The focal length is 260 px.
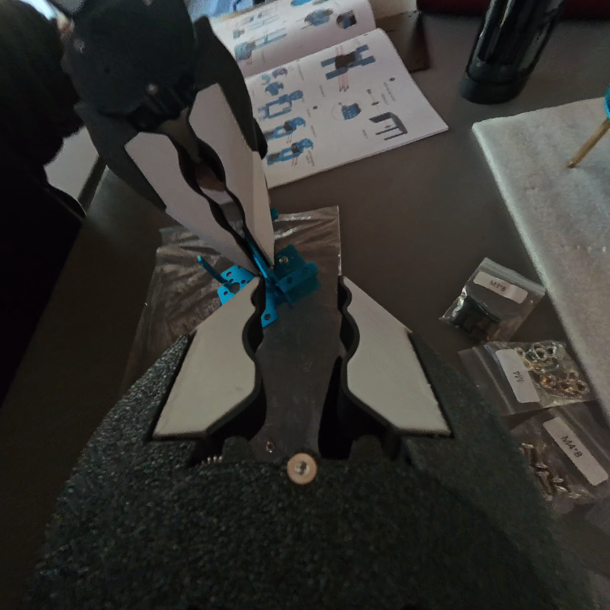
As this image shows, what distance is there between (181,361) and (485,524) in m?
0.082

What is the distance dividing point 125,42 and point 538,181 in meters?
0.286

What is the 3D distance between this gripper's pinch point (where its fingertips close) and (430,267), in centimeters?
10.4

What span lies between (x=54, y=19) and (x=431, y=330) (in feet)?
1.555

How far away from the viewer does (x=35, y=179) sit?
0.879ft

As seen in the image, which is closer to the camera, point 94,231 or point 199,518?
point 199,518

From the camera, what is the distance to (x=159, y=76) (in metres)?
0.136

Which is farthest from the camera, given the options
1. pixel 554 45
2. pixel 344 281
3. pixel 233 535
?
pixel 554 45

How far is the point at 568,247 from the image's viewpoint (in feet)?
0.572

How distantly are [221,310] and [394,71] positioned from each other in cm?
35.2

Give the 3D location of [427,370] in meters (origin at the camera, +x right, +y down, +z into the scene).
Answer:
(0.037, 0.020, 0.078)

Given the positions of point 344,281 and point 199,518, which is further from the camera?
point 344,281

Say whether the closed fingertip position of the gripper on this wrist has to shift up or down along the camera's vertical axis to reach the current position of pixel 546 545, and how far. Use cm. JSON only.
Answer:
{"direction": "down", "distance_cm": 5.7}

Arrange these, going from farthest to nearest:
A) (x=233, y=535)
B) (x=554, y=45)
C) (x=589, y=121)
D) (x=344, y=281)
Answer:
(x=554, y=45), (x=589, y=121), (x=344, y=281), (x=233, y=535)

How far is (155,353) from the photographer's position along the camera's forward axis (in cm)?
21.0

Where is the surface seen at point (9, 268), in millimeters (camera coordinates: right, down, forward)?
(-267, -33, 231)

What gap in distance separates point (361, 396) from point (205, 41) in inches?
7.52

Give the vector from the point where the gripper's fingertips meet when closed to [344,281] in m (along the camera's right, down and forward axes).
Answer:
(0.021, 0.004, -0.024)

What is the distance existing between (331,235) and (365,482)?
19.8cm

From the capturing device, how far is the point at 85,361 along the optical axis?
0.723ft

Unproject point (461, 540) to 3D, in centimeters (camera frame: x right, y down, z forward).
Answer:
(2.6, 3.9, 4.2)

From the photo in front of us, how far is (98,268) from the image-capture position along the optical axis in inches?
10.37

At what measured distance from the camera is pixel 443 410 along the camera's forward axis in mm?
66

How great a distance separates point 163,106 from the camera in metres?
0.145

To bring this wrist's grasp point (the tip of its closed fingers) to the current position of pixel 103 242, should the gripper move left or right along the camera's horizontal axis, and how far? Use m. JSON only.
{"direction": "left", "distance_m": 0.218}

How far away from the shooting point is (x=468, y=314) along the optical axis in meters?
0.171
